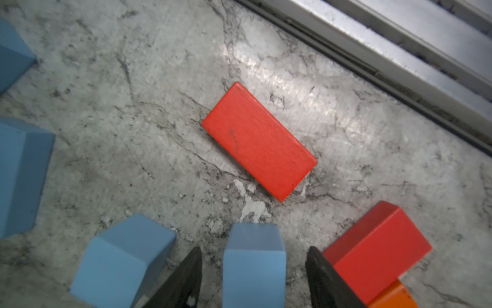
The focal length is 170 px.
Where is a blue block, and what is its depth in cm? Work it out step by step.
Position in the image: (254, 267)
Endpoints: (222, 265), (286, 265)
Span in the image = 286 - 222 = 64 px
Actual span ≈ 2.8 cm
Depth = focal length * actual span / span in the image = 170 * 2.8 / 64 = 7.4 cm
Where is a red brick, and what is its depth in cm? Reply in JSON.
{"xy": [378, 248], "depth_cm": 9.1}
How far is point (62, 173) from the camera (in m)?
0.10
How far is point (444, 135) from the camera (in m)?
0.10
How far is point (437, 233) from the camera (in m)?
0.10
